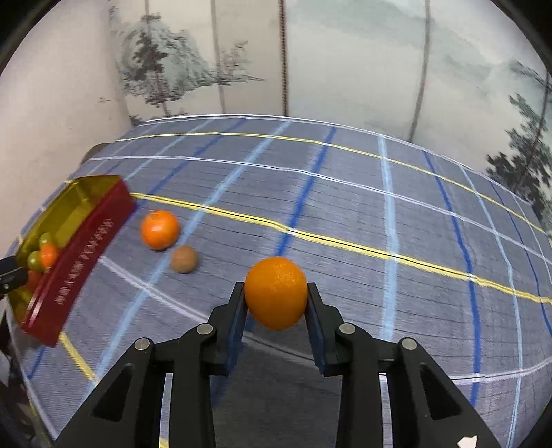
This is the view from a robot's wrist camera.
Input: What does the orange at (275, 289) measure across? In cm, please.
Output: I'd put it at 3.2 centimeters.
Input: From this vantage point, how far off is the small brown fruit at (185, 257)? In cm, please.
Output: Depth: 16.7 centimeters.
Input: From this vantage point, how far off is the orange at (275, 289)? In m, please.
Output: Approximately 0.098 meters.
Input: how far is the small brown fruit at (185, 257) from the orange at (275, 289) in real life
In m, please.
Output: About 0.103 meters, straight-line.
